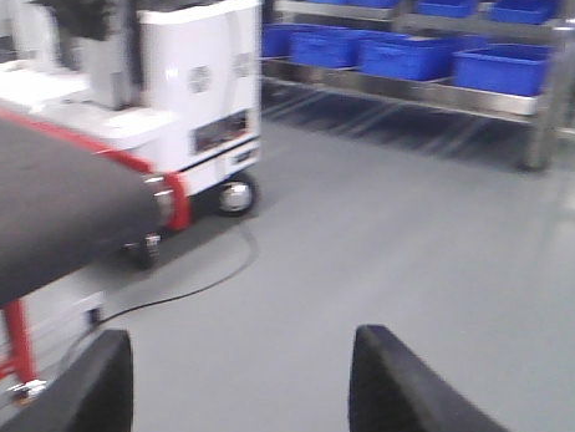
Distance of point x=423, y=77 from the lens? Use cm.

295.4 cm

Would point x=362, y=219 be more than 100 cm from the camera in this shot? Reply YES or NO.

YES

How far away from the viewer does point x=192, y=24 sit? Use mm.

1895 mm

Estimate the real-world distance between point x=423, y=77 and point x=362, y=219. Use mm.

917 mm

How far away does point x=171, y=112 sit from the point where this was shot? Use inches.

76.6 in

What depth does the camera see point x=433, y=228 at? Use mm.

2366 mm

